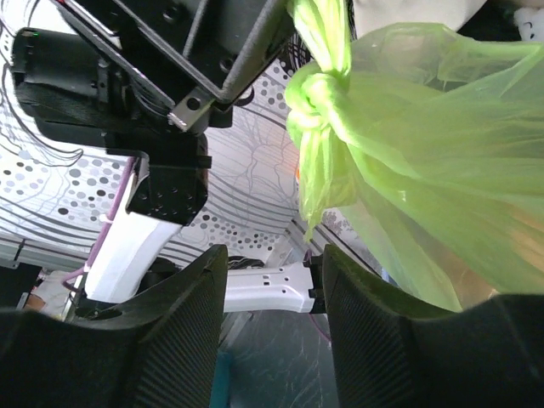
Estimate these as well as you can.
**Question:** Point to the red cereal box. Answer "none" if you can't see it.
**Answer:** none

**Question:** Is the surface at 92,161 nearer than 100 centimeters to the camera or not?
**Answer:** Yes

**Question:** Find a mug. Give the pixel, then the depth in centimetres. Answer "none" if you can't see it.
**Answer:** none

**Question:** How far away from the viewer does the knot sit, in centimetres? Answer "none" if you can't see it.
**Answer:** Close to 11.3 centimeters.

